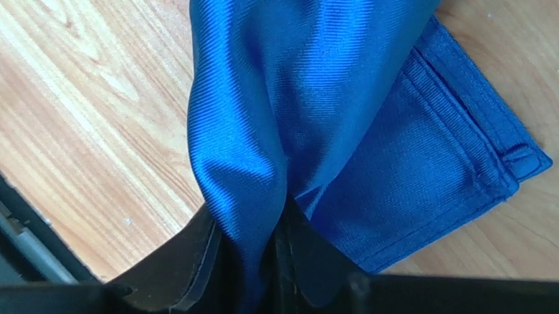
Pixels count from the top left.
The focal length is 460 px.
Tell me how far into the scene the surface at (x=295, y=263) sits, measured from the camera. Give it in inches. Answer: 3.4 in
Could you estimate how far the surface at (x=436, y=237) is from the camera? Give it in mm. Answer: 144 mm
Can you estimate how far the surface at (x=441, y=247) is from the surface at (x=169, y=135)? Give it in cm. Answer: 9.8 cm
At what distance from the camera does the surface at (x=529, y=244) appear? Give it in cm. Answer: 14.2 cm
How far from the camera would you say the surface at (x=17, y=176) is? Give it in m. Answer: 0.192 m
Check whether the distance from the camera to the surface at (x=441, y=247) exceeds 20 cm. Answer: no
